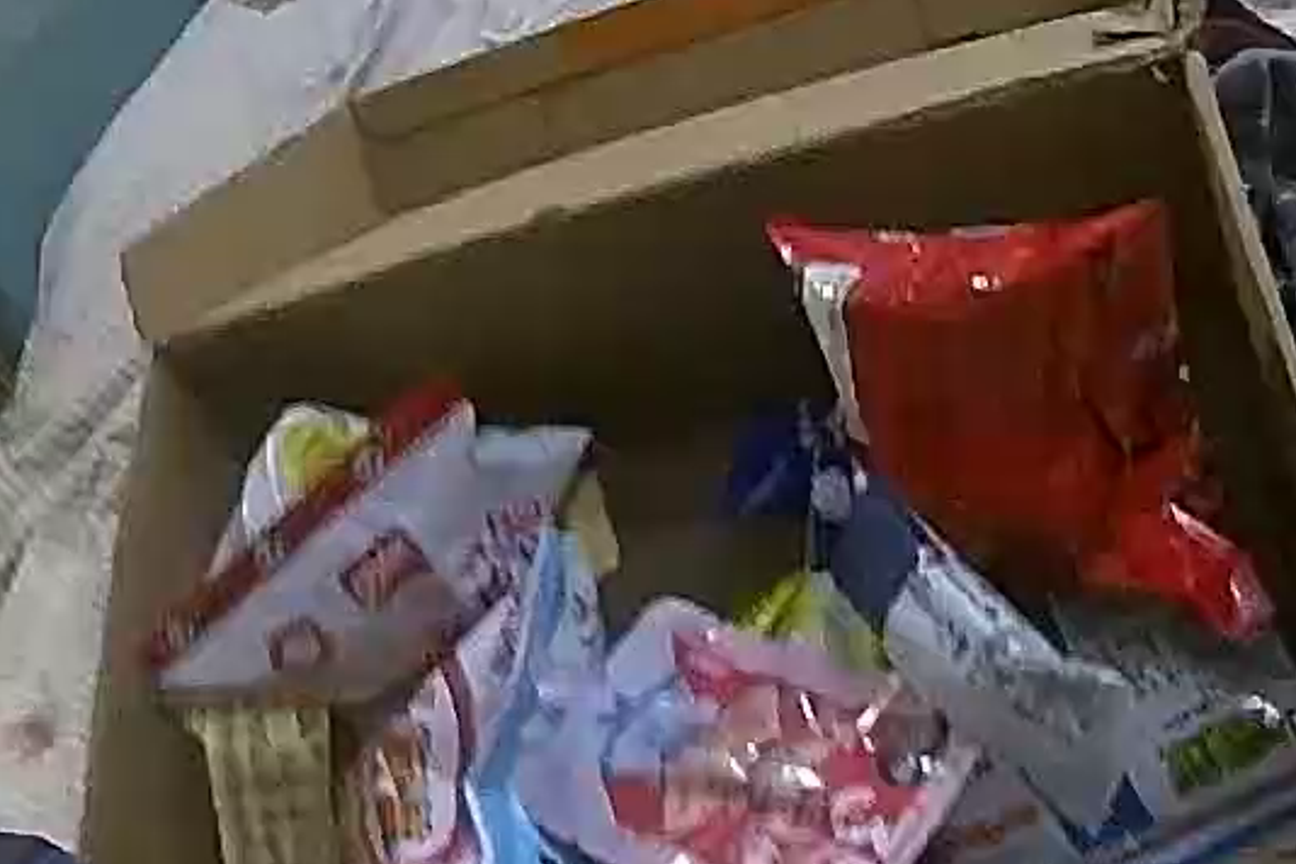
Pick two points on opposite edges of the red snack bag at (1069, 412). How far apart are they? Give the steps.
True span: about 6.5 cm
Edge pixels: (878, 465), (1184, 382)
Apparent span = sqrt((1184 - 878)^2 + (465 - 382)^2) = 317 px
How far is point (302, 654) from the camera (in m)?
0.335
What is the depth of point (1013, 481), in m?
0.282
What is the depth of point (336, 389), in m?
0.406
